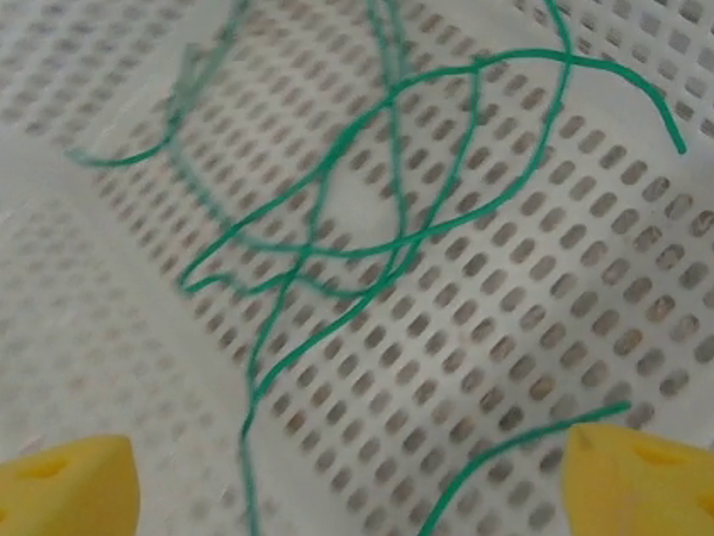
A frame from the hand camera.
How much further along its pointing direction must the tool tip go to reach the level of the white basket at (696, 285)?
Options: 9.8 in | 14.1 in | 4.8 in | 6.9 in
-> 4.8 in
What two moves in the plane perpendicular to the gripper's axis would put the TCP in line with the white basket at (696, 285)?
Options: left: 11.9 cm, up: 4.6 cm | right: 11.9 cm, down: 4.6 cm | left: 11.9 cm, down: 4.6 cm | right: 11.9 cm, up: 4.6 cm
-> right: 11.9 cm, down: 4.6 cm
